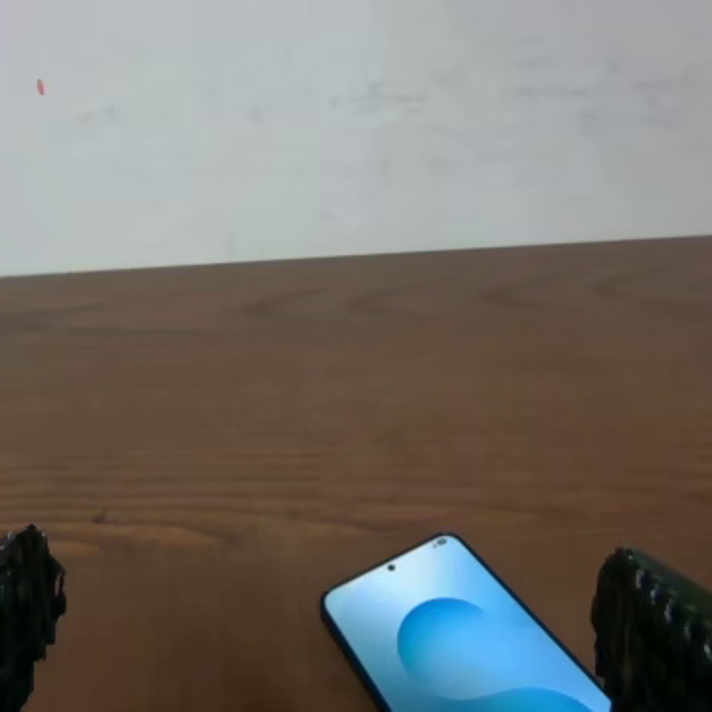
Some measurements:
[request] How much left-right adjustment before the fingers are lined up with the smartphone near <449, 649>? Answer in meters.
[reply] That's 0.050 meters right.
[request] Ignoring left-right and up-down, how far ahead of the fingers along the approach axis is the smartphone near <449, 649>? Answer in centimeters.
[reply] The smartphone near <449, 649> is 10.6 centimeters ahead.
